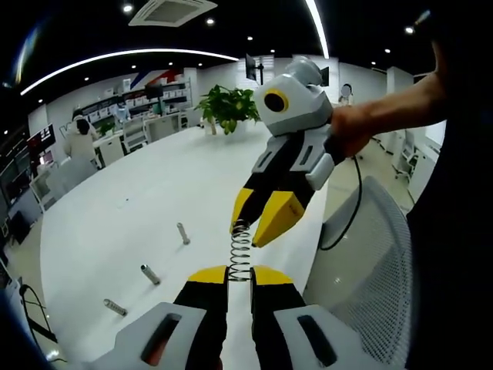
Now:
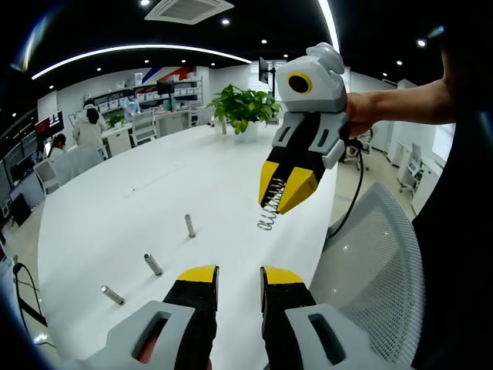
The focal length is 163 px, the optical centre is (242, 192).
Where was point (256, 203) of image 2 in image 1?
hidden
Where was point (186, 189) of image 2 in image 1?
[178, 195]
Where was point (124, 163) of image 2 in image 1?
[117, 173]
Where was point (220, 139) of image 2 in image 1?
[210, 141]
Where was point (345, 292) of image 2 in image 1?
[342, 290]
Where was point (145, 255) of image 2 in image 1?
[142, 266]
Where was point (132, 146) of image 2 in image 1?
[125, 153]
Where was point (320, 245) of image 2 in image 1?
[315, 242]
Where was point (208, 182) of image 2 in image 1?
[199, 186]
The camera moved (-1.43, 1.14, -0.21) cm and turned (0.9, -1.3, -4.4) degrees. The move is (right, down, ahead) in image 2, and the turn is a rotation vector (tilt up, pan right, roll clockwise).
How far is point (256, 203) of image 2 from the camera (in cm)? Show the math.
In image 1: hidden, so can't triangulate
Estimated depth: about 43.1 cm
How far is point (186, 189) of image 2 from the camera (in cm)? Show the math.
In image 1: (178, 195)
Lens distortion: small
With the camera's turn undone = (178, 195) rotated by (-0.9, 1.3, 4.4) degrees = (182, 193)
Shift in x = 182 - 186 = -4 px, too small to triangulate
Estimated depth: about 48.7 cm
